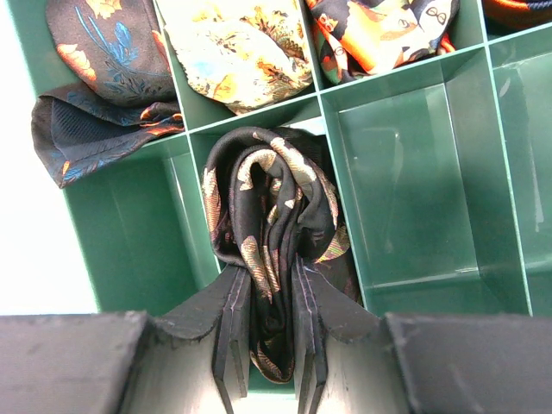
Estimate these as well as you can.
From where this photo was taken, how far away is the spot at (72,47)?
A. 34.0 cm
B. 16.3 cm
B
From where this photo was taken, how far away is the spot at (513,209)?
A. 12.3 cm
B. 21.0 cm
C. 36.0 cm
A
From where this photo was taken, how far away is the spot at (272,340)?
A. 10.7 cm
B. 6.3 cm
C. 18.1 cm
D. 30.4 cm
A
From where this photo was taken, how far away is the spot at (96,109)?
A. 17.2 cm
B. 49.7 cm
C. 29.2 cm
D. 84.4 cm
A
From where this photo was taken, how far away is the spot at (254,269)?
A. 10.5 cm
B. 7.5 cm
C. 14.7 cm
A
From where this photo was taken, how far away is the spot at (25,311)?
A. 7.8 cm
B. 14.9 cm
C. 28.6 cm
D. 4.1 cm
C
